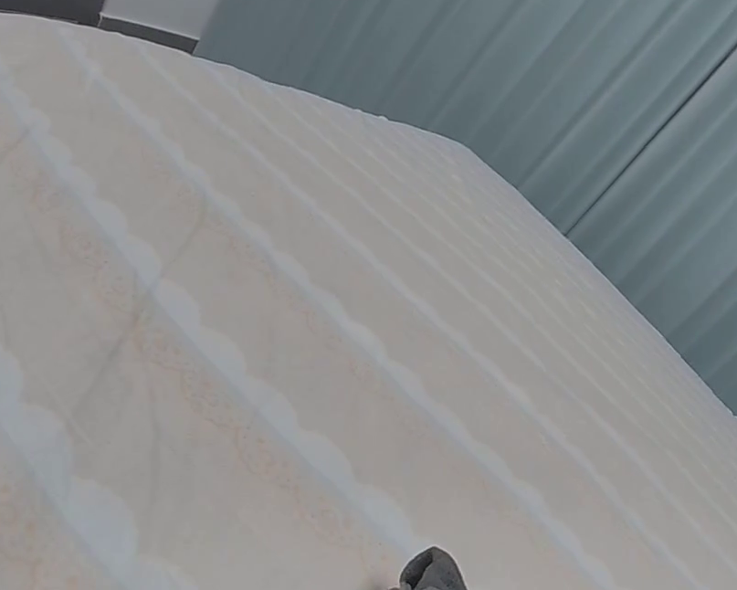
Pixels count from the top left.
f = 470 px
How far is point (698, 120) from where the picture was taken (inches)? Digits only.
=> 41.4
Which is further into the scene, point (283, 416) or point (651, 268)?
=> point (651, 268)
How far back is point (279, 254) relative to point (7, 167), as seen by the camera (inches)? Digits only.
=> 2.8
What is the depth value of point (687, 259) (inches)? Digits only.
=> 44.2
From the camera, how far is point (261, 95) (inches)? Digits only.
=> 18.9
